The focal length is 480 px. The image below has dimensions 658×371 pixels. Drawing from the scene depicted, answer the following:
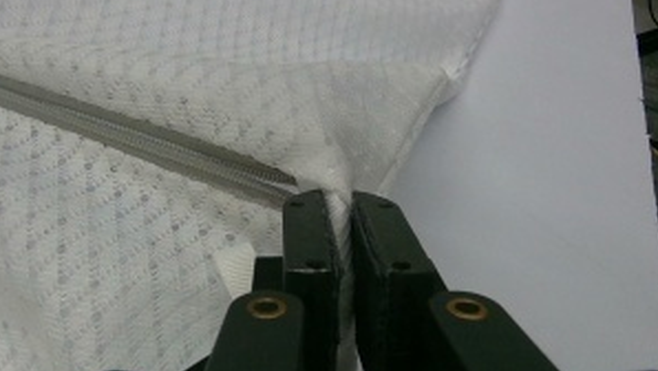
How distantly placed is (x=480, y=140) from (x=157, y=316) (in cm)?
14.4

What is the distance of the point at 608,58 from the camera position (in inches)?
9.83

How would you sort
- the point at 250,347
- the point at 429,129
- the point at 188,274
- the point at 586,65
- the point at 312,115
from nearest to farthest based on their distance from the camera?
the point at 250,347 < the point at 188,274 < the point at 312,115 < the point at 429,129 < the point at 586,65

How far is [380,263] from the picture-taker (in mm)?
78

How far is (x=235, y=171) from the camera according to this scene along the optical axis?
15.4 cm

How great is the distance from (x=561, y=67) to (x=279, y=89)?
0.499ft

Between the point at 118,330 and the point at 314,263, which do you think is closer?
the point at 314,263

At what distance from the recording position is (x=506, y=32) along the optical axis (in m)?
0.251

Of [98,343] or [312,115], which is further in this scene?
[312,115]

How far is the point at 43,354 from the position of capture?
0.104 metres

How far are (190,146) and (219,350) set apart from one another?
4.34 inches

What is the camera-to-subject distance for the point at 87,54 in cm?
16.6

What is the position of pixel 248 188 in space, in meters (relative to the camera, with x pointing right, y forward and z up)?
(-0.025, 0.146, -0.001)

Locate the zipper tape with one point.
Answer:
(162, 149)

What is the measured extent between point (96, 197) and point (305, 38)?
12.5 centimetres

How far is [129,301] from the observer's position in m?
0.116

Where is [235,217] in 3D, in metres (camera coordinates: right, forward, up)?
(-0.027, 0.134, -0.009)

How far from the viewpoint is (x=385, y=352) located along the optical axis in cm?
7.6
